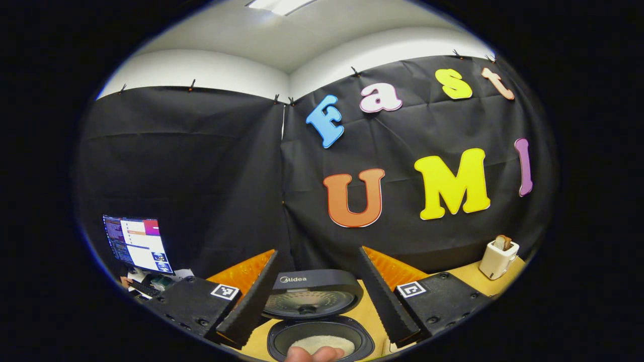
shallower of the point at x=342, y=262 and the point at x=281, y=102 = point at x=342, y=262
the point at x=211, y=155 distance from the point at x=342, y=262 (millimeters) = 936
depth at the point at x=366, y=188 (millimeters) = 703
line length the point at x=377, y=80 to the point at x=227, y=237 (millimeters) = 1261
d(the point at x=395, y=220, the point at x=366, y=188) (millimeters) = 210
